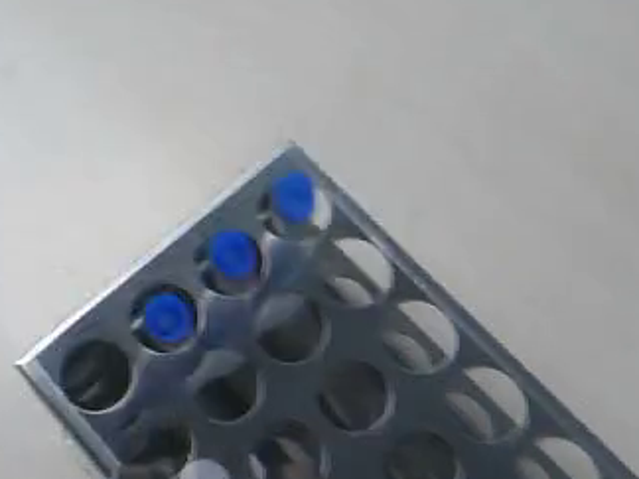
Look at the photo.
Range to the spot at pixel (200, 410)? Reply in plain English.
Depth: 26.7 centimetres.
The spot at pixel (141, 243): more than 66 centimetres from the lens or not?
No
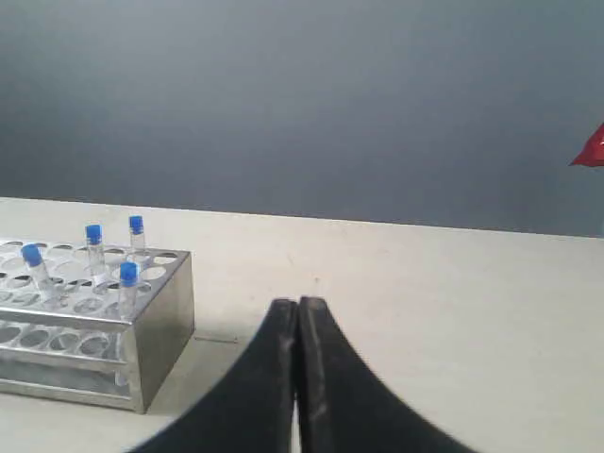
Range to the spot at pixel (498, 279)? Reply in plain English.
Depth: 54.7 centimetres.
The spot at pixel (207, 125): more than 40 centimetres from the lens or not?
Yes
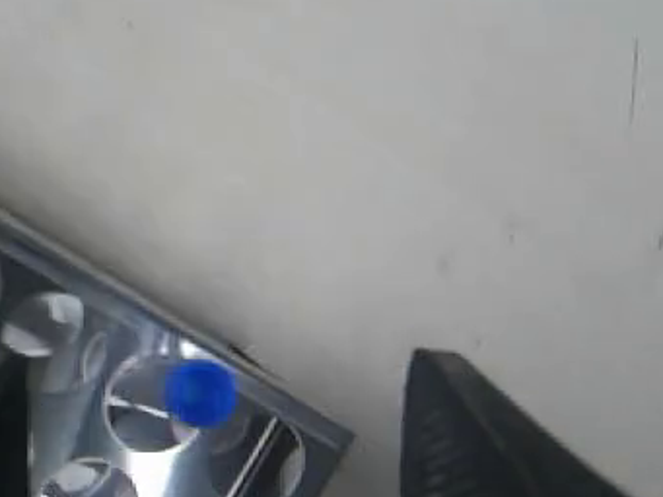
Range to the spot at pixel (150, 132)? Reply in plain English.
Depth: 28.1 centimetres.
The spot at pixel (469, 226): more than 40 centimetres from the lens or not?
No
